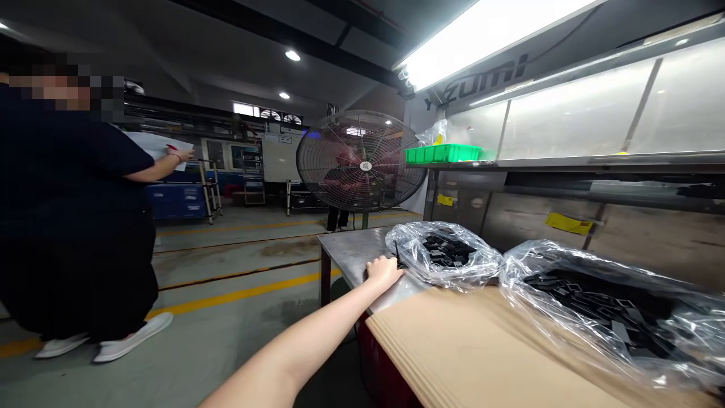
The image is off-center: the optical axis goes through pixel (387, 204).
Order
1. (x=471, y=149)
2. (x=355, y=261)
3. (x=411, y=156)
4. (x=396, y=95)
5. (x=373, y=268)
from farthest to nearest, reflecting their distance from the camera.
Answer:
1. (x=396, y=95)
2. (x=411, y=156)
3. (x=471, y=149)
4. (x=355, y=261)
5. (x=373, y=268)

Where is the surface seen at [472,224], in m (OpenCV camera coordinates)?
(0.337, 0.108, 0.717)

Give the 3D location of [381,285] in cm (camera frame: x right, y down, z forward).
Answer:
(-1.2, 20.3, 33.8)

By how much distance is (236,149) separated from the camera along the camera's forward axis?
483.5 cm

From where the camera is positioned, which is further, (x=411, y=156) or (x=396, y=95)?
(x=396, y=95)

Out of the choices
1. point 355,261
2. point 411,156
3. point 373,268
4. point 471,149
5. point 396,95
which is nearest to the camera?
point 373,268

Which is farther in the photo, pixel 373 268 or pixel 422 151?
pixel 422 151

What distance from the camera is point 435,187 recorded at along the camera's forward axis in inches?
34.28

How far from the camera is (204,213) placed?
115.51 inches

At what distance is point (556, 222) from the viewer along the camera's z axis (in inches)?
19.59

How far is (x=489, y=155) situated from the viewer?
652mm

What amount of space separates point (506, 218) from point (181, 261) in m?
2.896

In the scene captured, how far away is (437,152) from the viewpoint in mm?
616

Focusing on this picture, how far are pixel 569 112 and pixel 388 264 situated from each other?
68.6 centimetres

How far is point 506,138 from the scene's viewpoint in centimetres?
59.4

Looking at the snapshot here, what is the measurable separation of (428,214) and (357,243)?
1.400 feet

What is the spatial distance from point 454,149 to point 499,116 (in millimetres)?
219

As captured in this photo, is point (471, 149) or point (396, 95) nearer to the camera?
point (471, 149)

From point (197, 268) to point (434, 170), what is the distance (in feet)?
7.844

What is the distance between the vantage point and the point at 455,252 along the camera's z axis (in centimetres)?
48.9

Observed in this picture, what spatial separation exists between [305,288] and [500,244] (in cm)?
143.5

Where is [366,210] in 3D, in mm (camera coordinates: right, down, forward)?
(-132, 59, 1156)

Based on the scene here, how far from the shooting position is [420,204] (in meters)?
1.111
